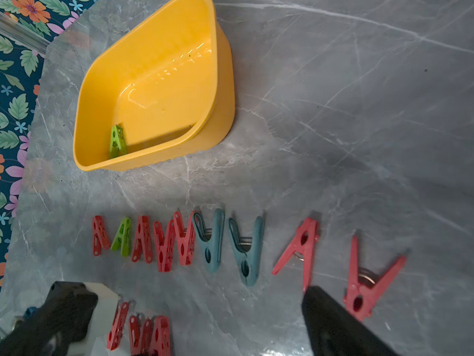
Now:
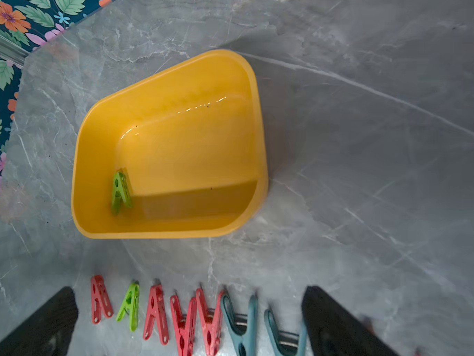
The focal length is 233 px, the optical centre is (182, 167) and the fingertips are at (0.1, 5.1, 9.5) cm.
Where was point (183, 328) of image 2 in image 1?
[162, 245]
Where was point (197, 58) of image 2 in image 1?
[171, 2]
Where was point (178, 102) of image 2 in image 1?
[164, 54]
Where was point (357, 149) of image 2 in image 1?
[312, 67]
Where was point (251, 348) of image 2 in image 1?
[215, 253]
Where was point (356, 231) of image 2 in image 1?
[308, 140]
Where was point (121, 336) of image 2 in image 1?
[115, 265]
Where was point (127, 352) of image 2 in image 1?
[120, 277]
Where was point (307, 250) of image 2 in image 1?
[267, 164]
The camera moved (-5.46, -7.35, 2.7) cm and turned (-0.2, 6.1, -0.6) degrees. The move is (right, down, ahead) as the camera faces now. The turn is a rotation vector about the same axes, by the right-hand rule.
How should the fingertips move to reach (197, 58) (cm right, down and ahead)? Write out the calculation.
Match in image 1: (171, 2)
Lens distortion: small, but non-square pixels can throw off triangulation
Estimated depth ≈ 23.6 cm
Right of the camera ≈ 1.5 cm
Down from the camera ≈ -10.2 cm
Offset = (right, down, depth) - fingertips = (1.5, -10.2, 23.6) - (0.1, 5.1, 9.5) = (1.4, -15.3, 14.1) cm
Between the fingers? no
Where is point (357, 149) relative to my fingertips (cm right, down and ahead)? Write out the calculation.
Match in image 1: (312, 67)
Lens distortion: small, but non-square pixels can throw off triangulation
Estimated depth ≈ 20.6 cm
Right of the camera ≈ 15.4 cm
Down from the camera ≈ -1.4 cm
Offset = (right, down, depth) - fingertips = (15.4, -1.4, 20.6) - (0.1, 5.1, 9.5) = (15.3, -6.5, 11.1) cm
Between the fingers? no
